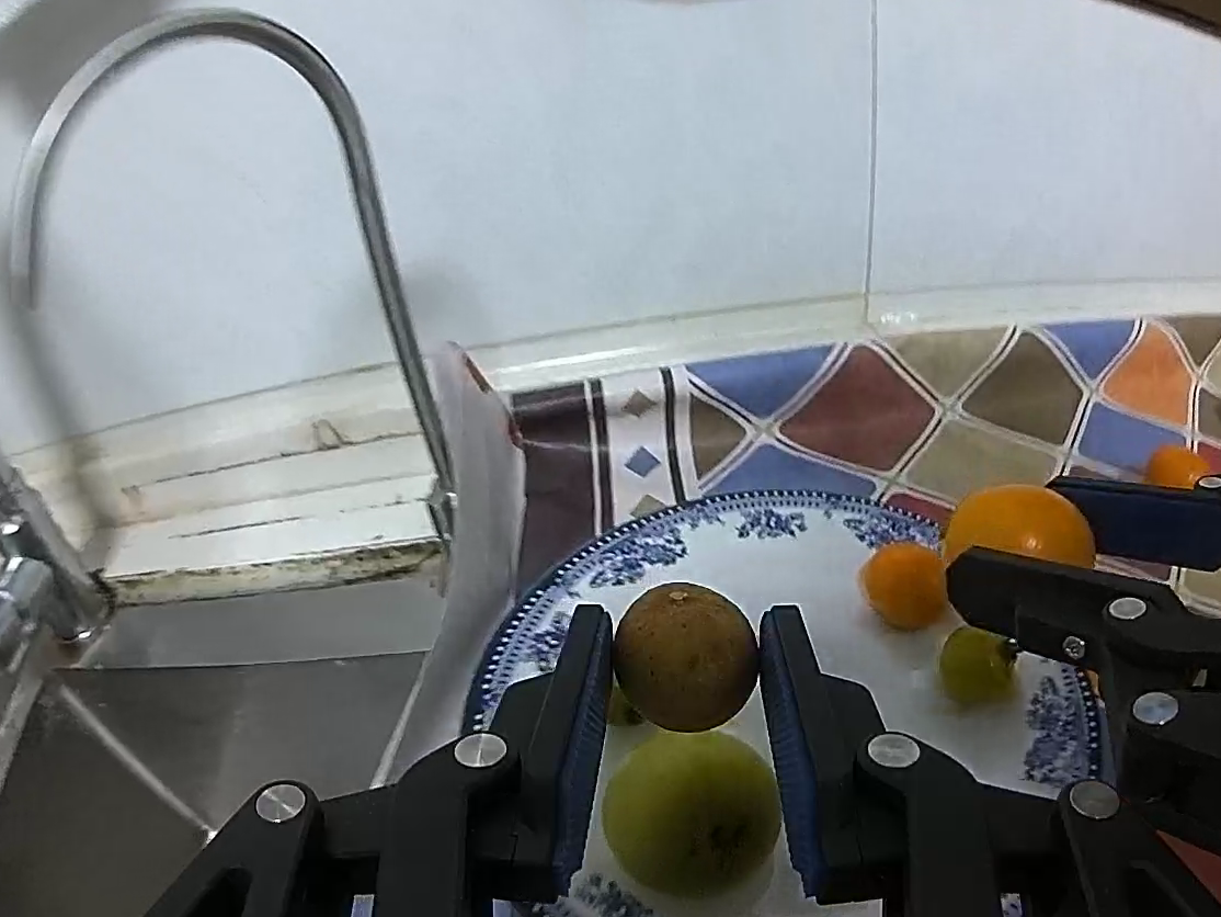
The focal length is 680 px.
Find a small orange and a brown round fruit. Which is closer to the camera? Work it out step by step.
Small orange: at (904, 585), depth ≈ 23.7 cm
Brown round fruit: at (685, 656), depth ≈ 11.7 cm
Compare the depths: 11.7 < 23.7
Answer: brown round fruit
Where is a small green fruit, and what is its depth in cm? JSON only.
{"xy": [976, 664], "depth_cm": 20.6}
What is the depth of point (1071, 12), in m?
0.274
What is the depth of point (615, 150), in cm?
29.5
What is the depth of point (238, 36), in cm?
13.5
